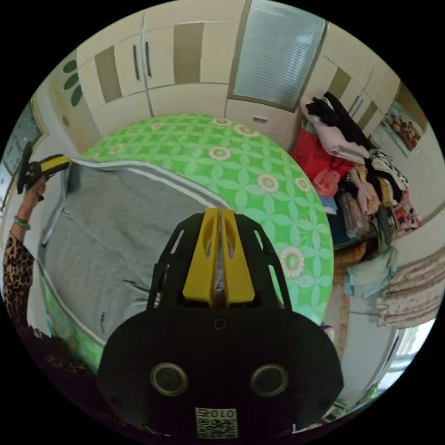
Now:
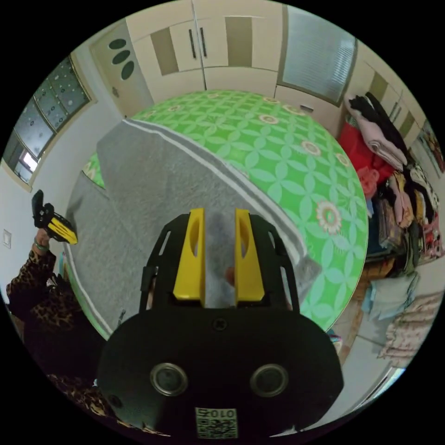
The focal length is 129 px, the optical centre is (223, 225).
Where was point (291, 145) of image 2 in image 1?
[246, 187]
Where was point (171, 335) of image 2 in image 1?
on the gripper
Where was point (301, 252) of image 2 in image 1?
hidden
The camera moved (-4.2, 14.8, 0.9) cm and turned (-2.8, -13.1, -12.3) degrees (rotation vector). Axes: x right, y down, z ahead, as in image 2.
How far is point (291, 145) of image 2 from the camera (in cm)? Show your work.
Match in image 1: (246, 187)
Lens distortion: too large to triangulate
Depth ≈ 33.2 cm
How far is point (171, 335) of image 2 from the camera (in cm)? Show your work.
Match in image 1: it moves with the camera, so can't triangulate
Depth ≈ 3.9 cm
